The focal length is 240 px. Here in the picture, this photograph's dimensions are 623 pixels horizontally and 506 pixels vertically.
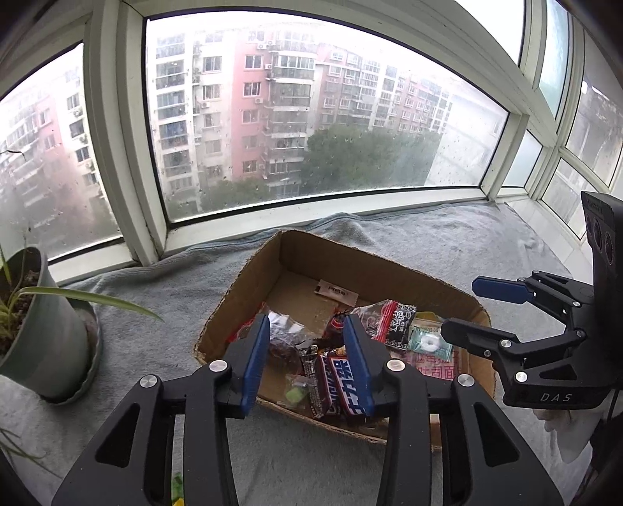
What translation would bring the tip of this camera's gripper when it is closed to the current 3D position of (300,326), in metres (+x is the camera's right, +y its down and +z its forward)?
(-0.006, 0.028, 0.085)

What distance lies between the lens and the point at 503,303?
0.303m

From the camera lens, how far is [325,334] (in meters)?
0.221

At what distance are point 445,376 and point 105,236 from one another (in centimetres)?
44.9

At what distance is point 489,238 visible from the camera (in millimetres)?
440

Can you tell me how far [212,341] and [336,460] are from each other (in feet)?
0.500

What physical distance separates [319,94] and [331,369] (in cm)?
32.2

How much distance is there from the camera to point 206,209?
1.040ft

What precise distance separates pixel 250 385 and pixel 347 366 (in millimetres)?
122

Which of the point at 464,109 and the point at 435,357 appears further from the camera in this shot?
the point at 464,109

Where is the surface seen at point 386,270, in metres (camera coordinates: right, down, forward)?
(0.087, 0.013, 0.251)

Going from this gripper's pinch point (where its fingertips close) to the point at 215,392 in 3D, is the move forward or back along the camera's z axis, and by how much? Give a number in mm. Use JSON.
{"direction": "back", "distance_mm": 66}

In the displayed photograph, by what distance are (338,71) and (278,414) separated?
0.403 meters

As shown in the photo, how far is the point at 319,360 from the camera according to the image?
7.44 inches

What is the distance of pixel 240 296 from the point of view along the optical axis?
21.3 cm

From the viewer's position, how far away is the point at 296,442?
0.539 feet

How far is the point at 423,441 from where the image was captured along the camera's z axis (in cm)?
4.2

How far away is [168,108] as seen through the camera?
0.198m

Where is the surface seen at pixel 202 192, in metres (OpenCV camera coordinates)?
(-0.142, -0.091, 0.296)

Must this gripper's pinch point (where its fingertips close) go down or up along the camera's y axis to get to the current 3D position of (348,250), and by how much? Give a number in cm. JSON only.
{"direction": "up", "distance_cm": 4.4}

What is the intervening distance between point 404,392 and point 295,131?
32.1 centimetres

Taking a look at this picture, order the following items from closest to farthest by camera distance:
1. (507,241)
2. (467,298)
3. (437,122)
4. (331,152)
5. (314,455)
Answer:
(314,455) < (467,298) < (331,152) < (437,122) < (507,241)

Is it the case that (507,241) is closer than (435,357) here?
No

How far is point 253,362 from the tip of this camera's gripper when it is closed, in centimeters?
5.3

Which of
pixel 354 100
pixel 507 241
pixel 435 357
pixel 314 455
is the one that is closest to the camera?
pixel 314 455

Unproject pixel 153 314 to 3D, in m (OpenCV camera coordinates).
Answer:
(-0.163, 0.059, 0.213)

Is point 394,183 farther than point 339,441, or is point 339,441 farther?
point 394,183
